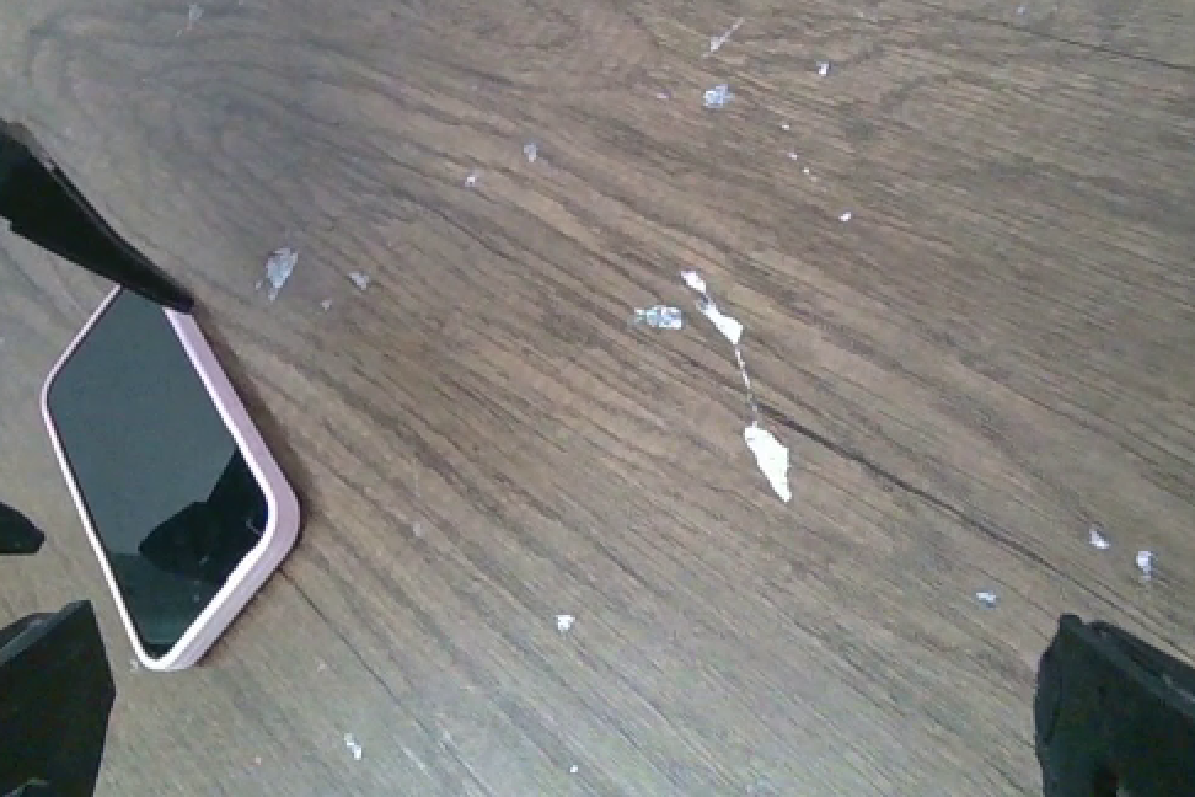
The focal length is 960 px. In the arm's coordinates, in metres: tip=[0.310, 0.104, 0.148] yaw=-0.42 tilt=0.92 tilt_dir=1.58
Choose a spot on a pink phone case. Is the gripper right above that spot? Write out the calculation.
Pink phone case: pixel (279, 537)
Going straight down, the gripper lands at: (891, 696)
Gap right in the picture ~ -0.184 m
Gap up in the picture ~ 0.048 m
Picture right, in the arm's axes = (cos(yaw), sin(yaw)) = (cos(-0.42), sin(-0.42)) = (0.913, -0.408)
Picture up, in the arm's axes = (-sin(yaw), cos(yaw)) = (0.408, 0.913)
Move = gap right * picture right + gap up * picture up = -0.184 * (0.913, -0.408) + 0.048 * (0.408, 0.913) = (-0.148, 0.119) m
New position = tip + move = (0.310, 0.104) + (-0.148, 0.119) = (0.162, 0.223) m
Length of the move = sqrt((-0.148)**2 + 0.119**2) = 0.190 m
Lined up (within 0.02 m)? 0.190 >= 0.02, so no
